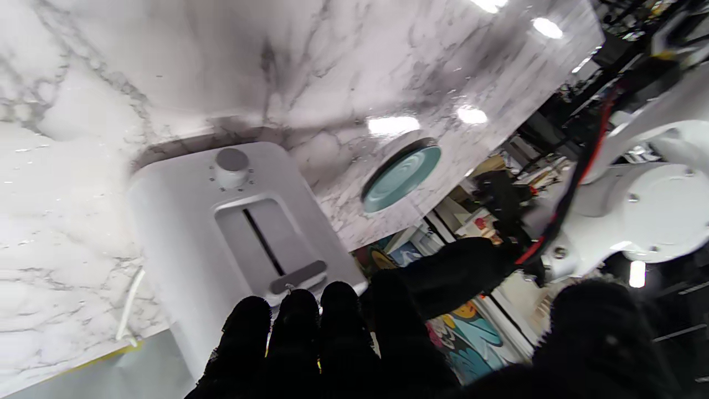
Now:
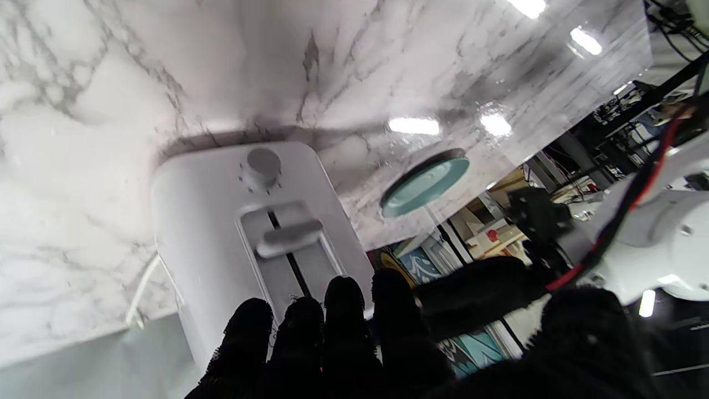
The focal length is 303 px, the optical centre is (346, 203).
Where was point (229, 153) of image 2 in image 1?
[198, 156]
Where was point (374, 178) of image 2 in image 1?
[350, 174]
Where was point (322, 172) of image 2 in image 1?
[293, 168]
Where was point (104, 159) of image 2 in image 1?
[77, 173]
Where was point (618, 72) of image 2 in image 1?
[572, 52]
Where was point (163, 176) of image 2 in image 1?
[134, 185]
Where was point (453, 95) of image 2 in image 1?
[413, 85]
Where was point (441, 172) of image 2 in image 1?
[415, 162]
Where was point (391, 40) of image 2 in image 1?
[343, 37]
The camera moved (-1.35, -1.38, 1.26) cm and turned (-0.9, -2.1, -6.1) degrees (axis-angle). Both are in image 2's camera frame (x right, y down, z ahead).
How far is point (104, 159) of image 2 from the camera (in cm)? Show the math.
Same point in image 1: (77, 173)
Lens distortion: small
Corrected for the turn = (77, 173) rotated by (0.9, 2.1, 6.1) degrees = (100, 142)
Shift in y = 142 - 159 = -17 px
Pixels from centre = 142 - 203 = -61 px
Depth = (focal length * move down - pixels from centre * move ahead) / shift = (303 * (-1.38) - (-61) * 1.26) / (-17) = (-418.14 - (-76.86)) / (-17) = -341.28 / (-17) = 20.1 cm
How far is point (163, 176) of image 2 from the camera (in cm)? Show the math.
Same point in image 1: (134, 185)
Lens distortion: small
Corrected for the turn = (134, 185) rotated by (0.9, 2.1, 6.1) degrees = (153, 159)
Shift in y = 159 - 176 = -17 px
Pixels from centre = 159 - 203 = -44 px
Depth = (focal length * move down - pixels from centre * move ahead) / shift = (303 * (-1.38) - (-44) * 1.26) / (-17) = (-418.14 - (-55.44)) / (-17) = -362.7 / (-17) = 21.3 cm
